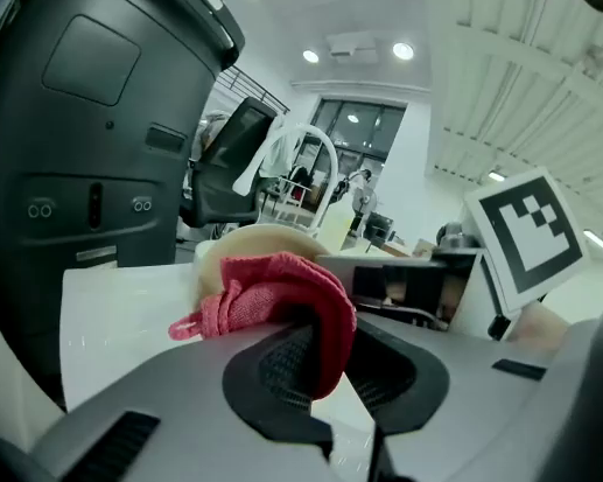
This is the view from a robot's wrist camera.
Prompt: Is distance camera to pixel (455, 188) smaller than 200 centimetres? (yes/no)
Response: no

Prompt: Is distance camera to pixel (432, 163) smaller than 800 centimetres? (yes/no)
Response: yes

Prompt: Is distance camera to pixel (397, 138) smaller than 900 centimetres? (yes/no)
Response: yes

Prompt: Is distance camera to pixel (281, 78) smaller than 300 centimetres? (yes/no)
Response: no

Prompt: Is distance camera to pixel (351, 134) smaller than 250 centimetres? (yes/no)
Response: no

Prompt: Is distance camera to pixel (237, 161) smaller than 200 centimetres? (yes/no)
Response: yes

